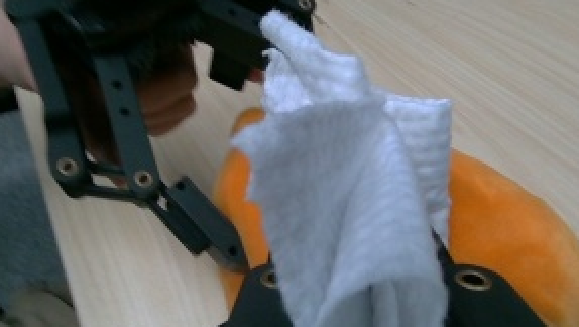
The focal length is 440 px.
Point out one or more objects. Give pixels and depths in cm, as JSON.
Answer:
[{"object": "white wipe", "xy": [354, 227], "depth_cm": 6.4}]

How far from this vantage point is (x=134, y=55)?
0.526ft

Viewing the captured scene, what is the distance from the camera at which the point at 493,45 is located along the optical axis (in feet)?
1.15

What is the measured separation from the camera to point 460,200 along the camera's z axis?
12.0 cm

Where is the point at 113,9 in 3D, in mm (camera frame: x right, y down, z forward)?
(-61, -54, 157)

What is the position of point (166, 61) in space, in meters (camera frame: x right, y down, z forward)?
(-0.052, -0.043, 0.190)

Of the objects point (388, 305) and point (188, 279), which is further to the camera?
point (188, 279)

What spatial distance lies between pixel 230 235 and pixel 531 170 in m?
0.21

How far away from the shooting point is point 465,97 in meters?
0.31

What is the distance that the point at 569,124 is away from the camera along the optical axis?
0.28 meters

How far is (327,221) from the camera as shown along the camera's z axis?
65 mm

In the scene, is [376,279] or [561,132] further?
[561,132]

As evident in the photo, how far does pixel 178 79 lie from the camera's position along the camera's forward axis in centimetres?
19.6

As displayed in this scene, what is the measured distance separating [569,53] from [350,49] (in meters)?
0.17

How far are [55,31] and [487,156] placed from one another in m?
0.24

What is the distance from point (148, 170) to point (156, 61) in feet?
0.21

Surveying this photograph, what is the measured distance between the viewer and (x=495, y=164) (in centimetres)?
26.9

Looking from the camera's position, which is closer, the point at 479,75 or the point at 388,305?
the point at 388,305
